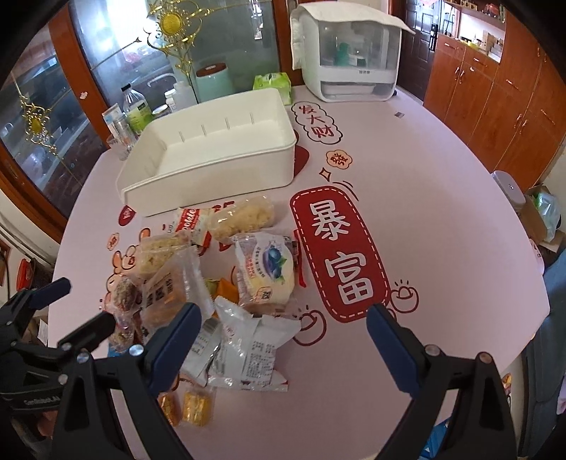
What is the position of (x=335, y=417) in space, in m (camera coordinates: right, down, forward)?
(0.060, 0.200, 0.185)

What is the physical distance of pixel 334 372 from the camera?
213 mm

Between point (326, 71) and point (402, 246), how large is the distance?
44.2cm

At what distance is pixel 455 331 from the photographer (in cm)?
21.0

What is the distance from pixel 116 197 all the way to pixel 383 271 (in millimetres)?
571

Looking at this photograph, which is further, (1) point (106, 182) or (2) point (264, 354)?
(1) point (106, 182)

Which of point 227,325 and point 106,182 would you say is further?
point 106,182

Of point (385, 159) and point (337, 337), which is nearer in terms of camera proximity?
point (337, 337)

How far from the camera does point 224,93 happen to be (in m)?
0.481

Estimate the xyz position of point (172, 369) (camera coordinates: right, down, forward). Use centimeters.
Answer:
(-4.8, 5.4, 7.3)

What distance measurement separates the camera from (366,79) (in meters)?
0.410

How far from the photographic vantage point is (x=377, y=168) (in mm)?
354

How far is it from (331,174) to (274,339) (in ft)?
0.918

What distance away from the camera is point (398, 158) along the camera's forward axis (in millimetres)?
367

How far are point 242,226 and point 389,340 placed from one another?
0.746ft

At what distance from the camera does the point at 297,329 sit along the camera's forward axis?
20.9 centimetres

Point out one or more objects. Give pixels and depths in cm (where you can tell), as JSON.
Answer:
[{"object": "blueberry bun pack", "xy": [265, 269], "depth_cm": 21.2}, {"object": "green tissue pack", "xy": [272, 81], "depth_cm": 44.8}, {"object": "white appliance", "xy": [350, 53]}, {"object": "mint canister", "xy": [214, 81], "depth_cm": 43.9}]

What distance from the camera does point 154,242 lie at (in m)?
0.276
